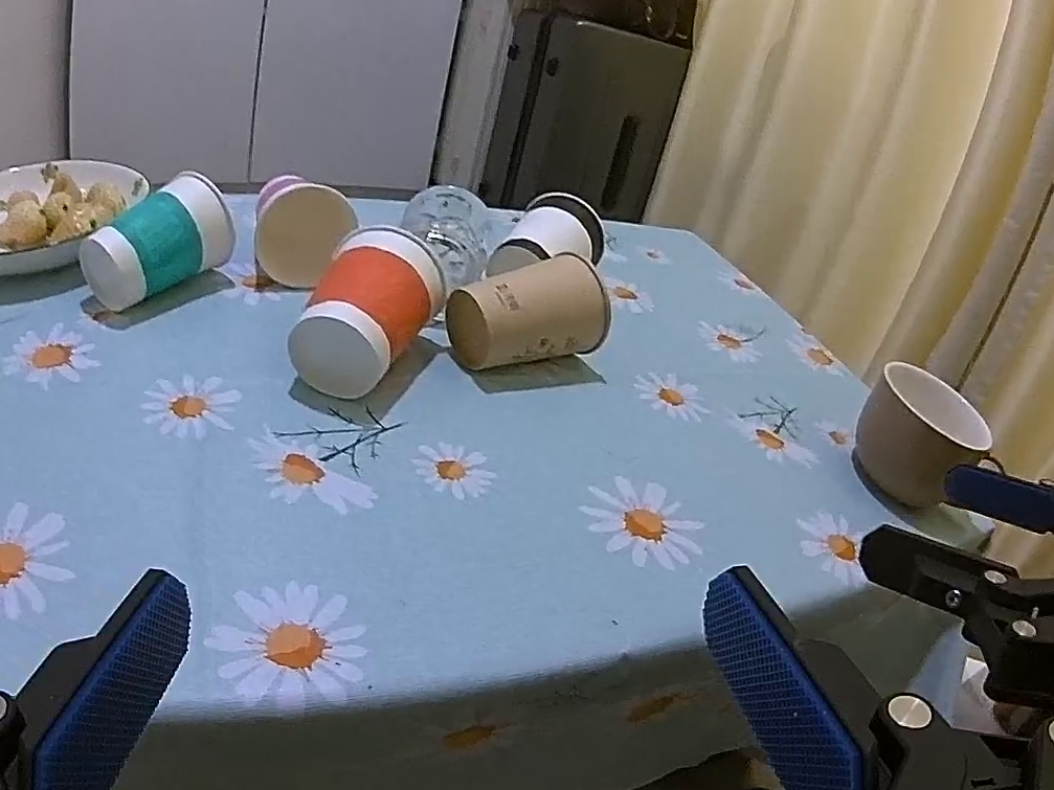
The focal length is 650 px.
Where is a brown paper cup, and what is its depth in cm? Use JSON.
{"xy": [530, 325], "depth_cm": 38.6}
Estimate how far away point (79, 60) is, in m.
1.277
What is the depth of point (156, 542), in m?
0.254
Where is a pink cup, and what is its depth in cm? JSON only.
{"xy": [303, 231], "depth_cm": 43.3}
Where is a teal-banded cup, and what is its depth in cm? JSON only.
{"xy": [156, 242], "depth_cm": 37.5}
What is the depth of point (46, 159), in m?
1.303
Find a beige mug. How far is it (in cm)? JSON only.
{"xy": [920, 435], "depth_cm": 33.7}
